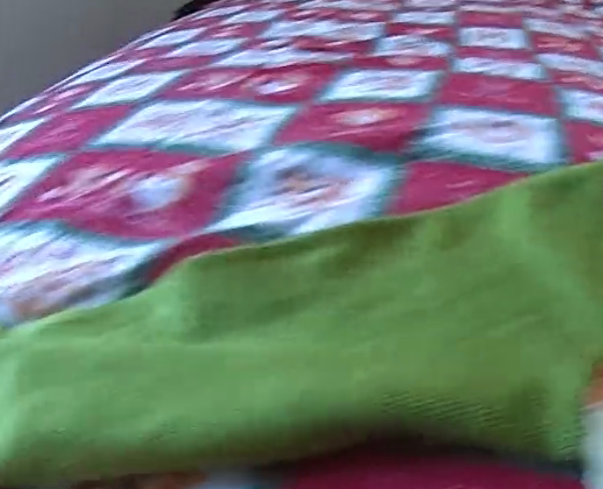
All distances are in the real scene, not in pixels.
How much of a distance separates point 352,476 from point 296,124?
26.5 centimetres

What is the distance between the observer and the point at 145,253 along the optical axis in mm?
246

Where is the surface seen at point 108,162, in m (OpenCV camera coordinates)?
(-0.131, -0.059, 0.346)

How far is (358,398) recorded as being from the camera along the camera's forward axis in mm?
142

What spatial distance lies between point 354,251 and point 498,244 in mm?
62

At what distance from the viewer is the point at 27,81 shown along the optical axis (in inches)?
57.34

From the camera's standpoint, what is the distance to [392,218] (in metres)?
0.239

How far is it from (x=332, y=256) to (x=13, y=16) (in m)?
1.607

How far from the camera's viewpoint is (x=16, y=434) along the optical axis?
0.476ft

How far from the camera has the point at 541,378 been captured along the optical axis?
0.141m

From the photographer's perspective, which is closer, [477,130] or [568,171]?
[568,171]

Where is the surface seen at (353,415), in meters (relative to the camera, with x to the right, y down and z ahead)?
(0.014, 0.047, 0.141)

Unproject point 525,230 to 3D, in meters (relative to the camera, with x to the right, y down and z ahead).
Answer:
(0.097, -0.008, 0.221)

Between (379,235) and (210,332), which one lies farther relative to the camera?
(379,235)

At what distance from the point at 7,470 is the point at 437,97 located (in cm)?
35.5

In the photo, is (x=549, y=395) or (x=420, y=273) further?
(x=420, y=273)

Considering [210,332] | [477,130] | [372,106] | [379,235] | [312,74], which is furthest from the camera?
[312,74]

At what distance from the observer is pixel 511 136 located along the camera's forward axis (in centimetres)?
31.4

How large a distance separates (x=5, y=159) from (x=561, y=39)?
641 millimetres

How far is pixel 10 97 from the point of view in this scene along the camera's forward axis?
1.407 m

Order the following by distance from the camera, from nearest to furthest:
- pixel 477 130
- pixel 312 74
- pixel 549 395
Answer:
pixel 549 395, pixel 477 130, pixel 312 74

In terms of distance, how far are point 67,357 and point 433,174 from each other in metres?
0.204

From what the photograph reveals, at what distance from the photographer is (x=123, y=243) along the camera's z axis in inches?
10.12
